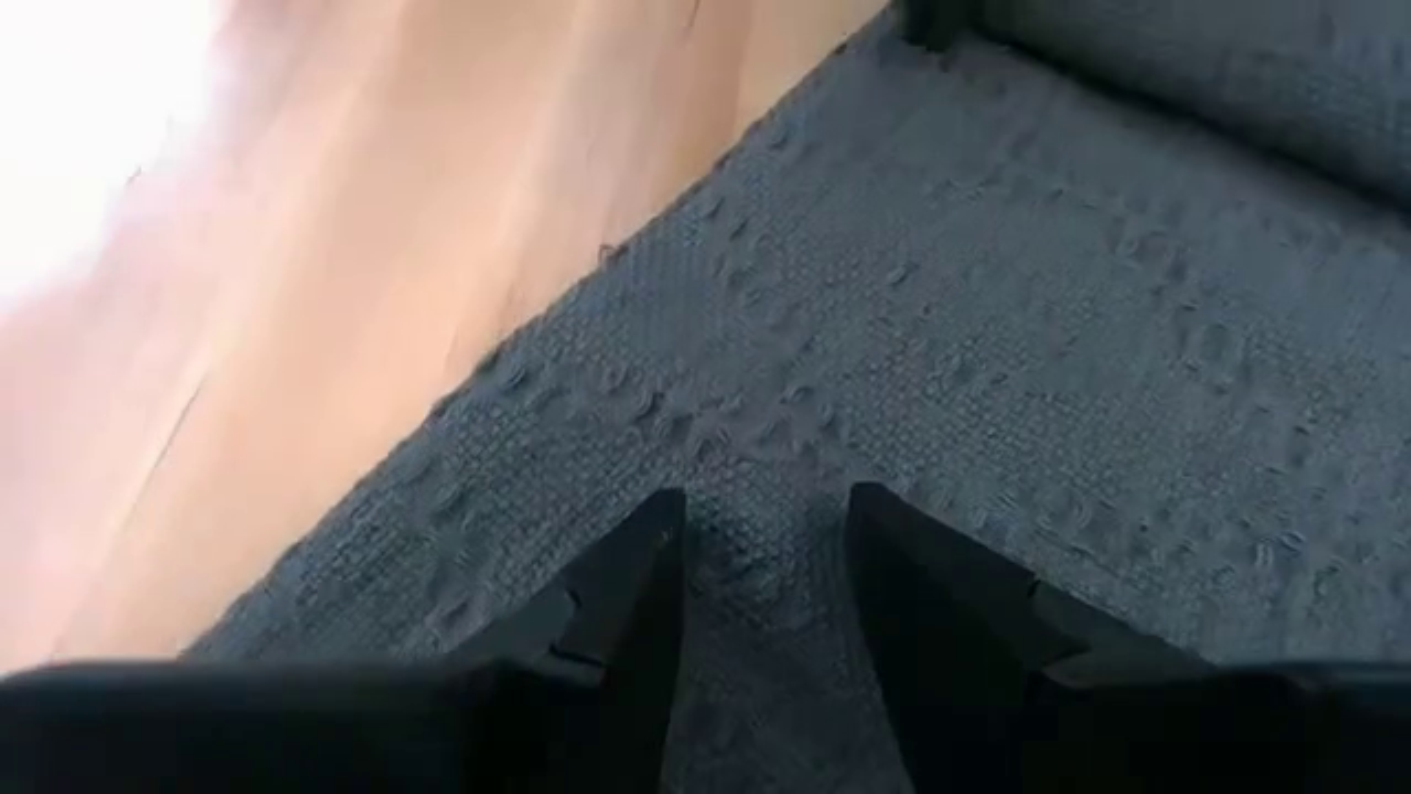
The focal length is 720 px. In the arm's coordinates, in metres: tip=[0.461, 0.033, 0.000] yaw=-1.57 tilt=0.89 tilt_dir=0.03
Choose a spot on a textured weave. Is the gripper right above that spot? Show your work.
Textured weave: pixel (993, 296)
Spot straight below the gripper: (777, 528)
Offset right in the picture: about 0.040 m
Offset up in the picture: about 0.041 m
Picture right, in the arm's axes = (cos(yaw), sin(yaw)) = (cos(-1.57), sin(-1.57)) = (0.001, -1.000)
Picture up, in the arm's axes = (-sin(yaw), cos(yaw)) = (1.000, 0.001)
Move = offset right * picture right + offset up * picture up = 0.040 * (0.001, -1.000) + 0.041 * (1.000, 0.001) = (0.041, -0.040) m
Target = tip + move = (0.461, 0.033) + (0.041, -0.040) = (0.502, -0.007) m
Length of the move = sqrt(0.041^2 + (-0.040)^2) = 0.057 m
Lined up (within 0.02 m)? 0.057 >= 0.02, so no
